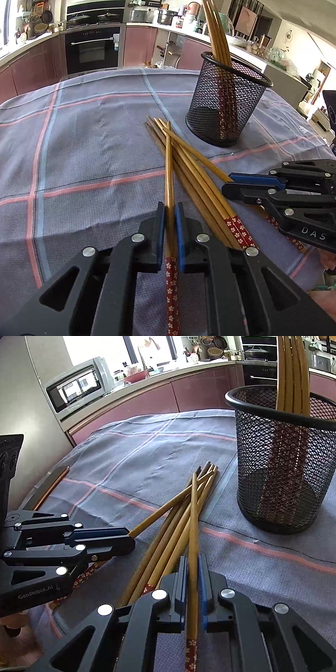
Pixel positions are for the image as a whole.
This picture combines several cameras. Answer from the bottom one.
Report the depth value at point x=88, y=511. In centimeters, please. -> 21.0 centimeters
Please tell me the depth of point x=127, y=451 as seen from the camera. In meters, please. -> 0.296 meters
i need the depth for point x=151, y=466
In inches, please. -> 9.3 inches
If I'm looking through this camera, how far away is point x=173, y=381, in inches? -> 37.5 inches
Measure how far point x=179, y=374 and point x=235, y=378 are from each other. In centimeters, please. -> 122.6 centimeters
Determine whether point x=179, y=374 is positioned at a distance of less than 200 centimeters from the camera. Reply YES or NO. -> YES
